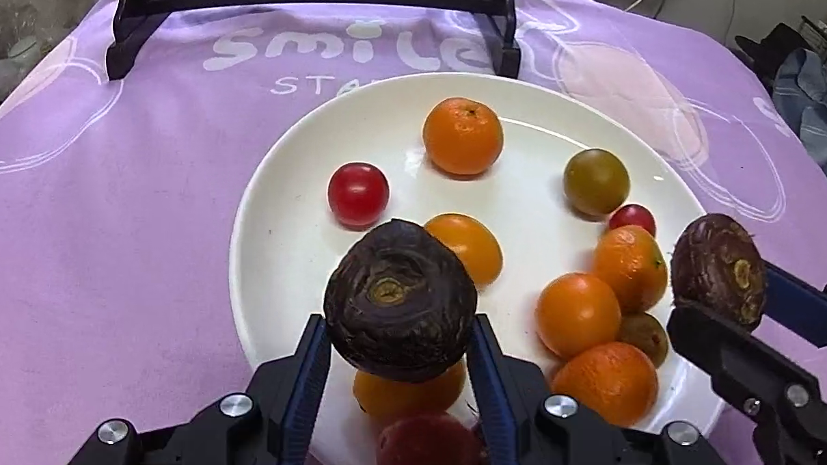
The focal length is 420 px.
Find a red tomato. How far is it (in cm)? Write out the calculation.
Position in the image: (357, 194)
Edge pixels: (342, 226), (372, 165)
Size in the image = √((372 - 342)² + (226 - 165)²) = 68 px
True size ≈ 3.3 cm
Distance = focal length · true size / size in the image = 420 · 3.3 / 68 = 20.4 cm
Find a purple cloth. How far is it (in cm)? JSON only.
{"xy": [96, 217], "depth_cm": 19.6}
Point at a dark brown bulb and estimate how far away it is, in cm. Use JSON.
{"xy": [401, 299], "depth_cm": 11.0}
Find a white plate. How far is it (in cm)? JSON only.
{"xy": [294, 156], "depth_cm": 20.9}
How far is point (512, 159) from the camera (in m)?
0.251
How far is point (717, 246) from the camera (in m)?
0.101
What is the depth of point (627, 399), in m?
0.127
